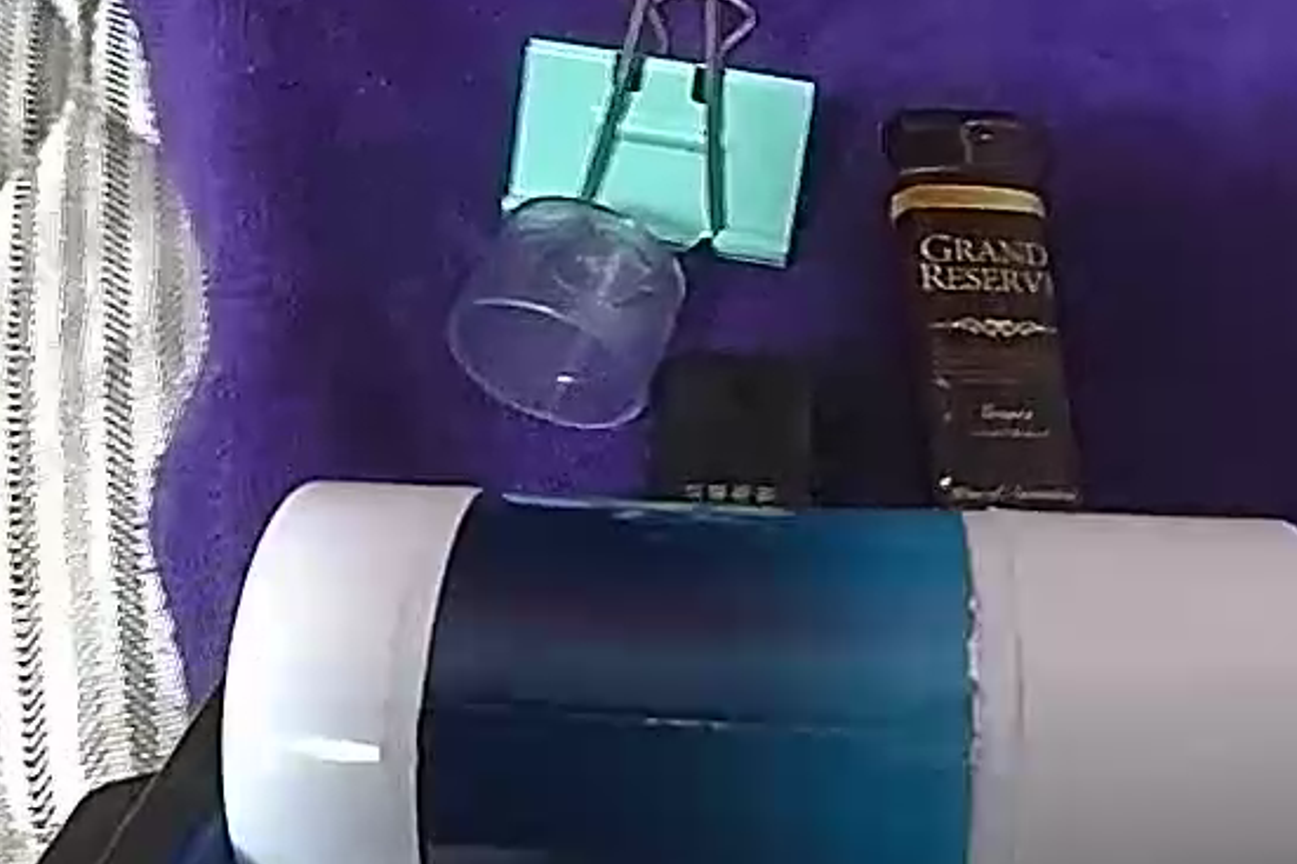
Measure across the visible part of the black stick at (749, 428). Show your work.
Physical size ≈ 2.2 cm
Opposite edges: (649, 423), (819, 433)
Apparent size = √((819 − 649)² + (433 − 423)²) = 170 px
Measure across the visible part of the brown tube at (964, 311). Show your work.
Physical size ≈ 2.1 cm
Opposite edges: (910, 318), (1058, 301)
Apparent size = √((1058 − 910)² + (318 − 301)²) = 149 px
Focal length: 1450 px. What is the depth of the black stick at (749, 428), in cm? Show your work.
Depth = focal length × physical size ÷ apparent size = 1450 × 2.2 ÷ 170 = 18.8 cm
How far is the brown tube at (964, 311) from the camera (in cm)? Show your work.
Depth = focal length × physical size ÷ apparent size = 1450 × 2.1 ÷ 149 = 20.4 cm
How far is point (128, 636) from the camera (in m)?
0.17
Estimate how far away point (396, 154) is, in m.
0.20
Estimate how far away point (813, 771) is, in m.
0.08
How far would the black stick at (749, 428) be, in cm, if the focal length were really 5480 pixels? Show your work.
Depth = focal length × physical size ÷ apparent size = 5480 × 2.2 ÷ 170 = 70.9 cm
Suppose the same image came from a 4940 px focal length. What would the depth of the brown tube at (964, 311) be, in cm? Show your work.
Depth = focal length × physical size ÷ apparent size = 4940 × 2.1 ÷ 149 = 69.6 cm
